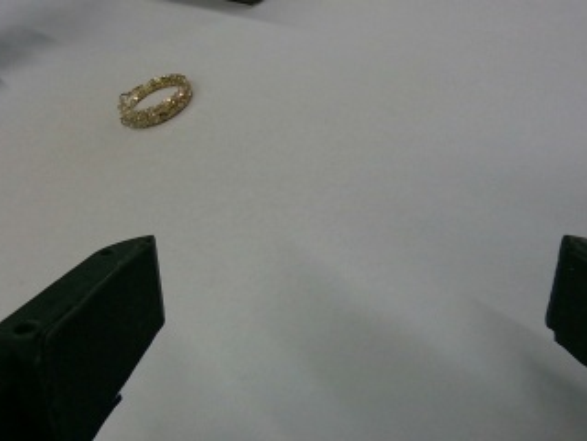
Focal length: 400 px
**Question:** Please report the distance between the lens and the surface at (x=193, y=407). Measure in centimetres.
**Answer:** Approx. 12.3 cm

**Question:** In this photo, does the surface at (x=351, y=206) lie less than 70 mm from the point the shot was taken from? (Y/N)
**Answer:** N

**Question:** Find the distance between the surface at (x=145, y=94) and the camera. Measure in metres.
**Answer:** Approx. 0.256 m

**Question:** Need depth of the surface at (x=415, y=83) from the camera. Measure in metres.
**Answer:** Approx. 0.192 m

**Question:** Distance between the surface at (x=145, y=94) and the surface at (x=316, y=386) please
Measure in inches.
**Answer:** Approx. 8.4 in

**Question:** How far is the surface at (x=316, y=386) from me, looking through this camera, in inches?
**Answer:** Approx. 4.6 in

